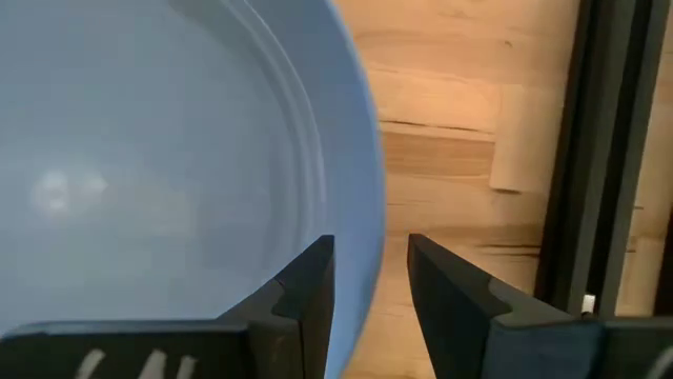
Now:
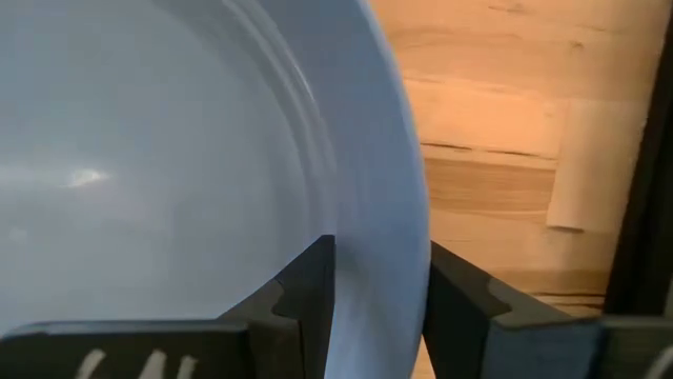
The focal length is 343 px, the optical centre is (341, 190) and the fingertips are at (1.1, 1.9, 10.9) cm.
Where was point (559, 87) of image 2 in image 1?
[494, 76]
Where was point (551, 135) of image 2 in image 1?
[490, 114]
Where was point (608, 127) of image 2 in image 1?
[535, 108]
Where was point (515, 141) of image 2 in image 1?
[462, 119]
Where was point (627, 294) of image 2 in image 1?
[556, 242]
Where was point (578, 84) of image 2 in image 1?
[509, 74]
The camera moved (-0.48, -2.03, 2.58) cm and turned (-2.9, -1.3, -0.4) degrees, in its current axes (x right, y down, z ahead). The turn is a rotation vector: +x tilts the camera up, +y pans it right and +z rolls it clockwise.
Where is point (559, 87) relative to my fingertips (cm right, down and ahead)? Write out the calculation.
Same point in image 1: (494, 76)
Lens distortion: small
With the camera's turn undone = (494, 76) rotated by (2.9, 1.3, 0.4) degrees = (507, 56)
Disparity in x = 507 − 559 = -52 px
Pixels from centre = 507 − 341 = 166 px
Depth = (focal length × move right − pixels from centre × move ahead) ÷ disparity = (343 × (-0.48) − 166 × 2.58) ÷ (-52) = (-164.64 − 428.28) ÷ (-52) = -592.92 ÷ (-52) = 11.4 cm
Right of the camera = (x − centre x) × depth ÷ focal length = (559 − 341) × 11.4 ÷ 343 = 7.2 cm
Down from the camera = (y − centre y) × depth ÷ focal length = (87 − 190) × 11.4 ÷ 343 = -3.4 cm
From the fingertips = (right, down, depth) − fingertips = (7.2, -3.4, 11.4) − (1.1, 1.9, 10.9) = (6.1, -5.3, 0.5) cm
Between the fingers? no
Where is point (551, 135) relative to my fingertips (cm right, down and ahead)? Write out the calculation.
Same point in image 1: (490, 114)
Lens distortion: small
With the camera's turn undone = (490, 114) rotated by (2.9, 1.3, 0.4) degrees = (502, 96)
Disparity in x = 502 − 551 = -49 px
Pixels from centre = 502 − 341 = 161 px
Depth = (focal length × move right − pixels from centre × move ahead) ÷ disparity = (343 × (-0.48) − 161 × 2.58) ÷ (-49) = (-164.64 − 415.38) ÷ (-49) = -580.02 ÷ (-49) = 11.8 cm
Right of the camera = (x − centre x) × depth ÷ focal length = (551 − 341) × 11.8 ÷ 343 = 7.2 cm
Down from the camera = (y − centre y) × depth ÷ focal length = (135 − 190) × 11.8 ÷ 343 = -1.9 cm
From the fingertips = (right, down, depth) − fingertips = (7.2, -1.9, 11.8) − (1.1, 1.9, 10.9) = (6.1, -3.8, 0.9) cm
Between the fingers? no
